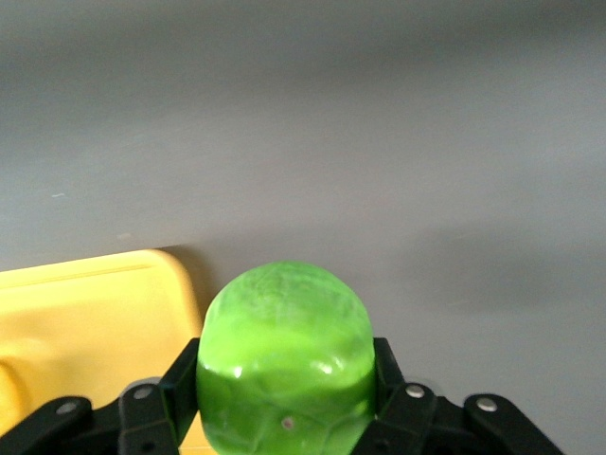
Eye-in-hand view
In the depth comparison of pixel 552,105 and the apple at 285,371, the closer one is the apple at 285,371.
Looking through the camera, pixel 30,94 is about 34.0 cm away.
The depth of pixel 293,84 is 30.4 cm.
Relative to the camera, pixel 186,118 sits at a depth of 32.3 cm.
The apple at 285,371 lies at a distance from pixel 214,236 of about 24.2 cm.
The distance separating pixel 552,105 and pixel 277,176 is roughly 22.4 cm.
